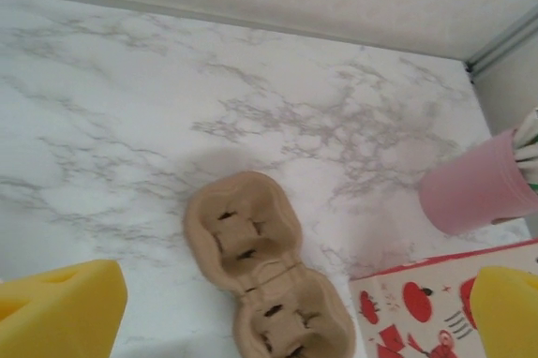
Tapping the pink cup on its right side as the camera sees it: will that move the pink cup away from the brown pulp cup carrier?
1) yes
2) no
2)
If the gripper were directly over the pink cup but should be over the brown pulp cup carrier, which way should it shift to correct the error, left or right?
1) right
2) left
2)
Picture a shutter sliding up over the image from the bottom. Which gets covered first: the pink cup or the brown pulp cup carrier?
1) the pink cup
2) the brown pulp cup carrier
2)
Suppose the gripper picks items starting from the bottom of the frame and working up. Which of the brown pulp cup carrier or the pink cup does it pick first?
1) the pink cup
2) the brown pulp cup carrier
2)
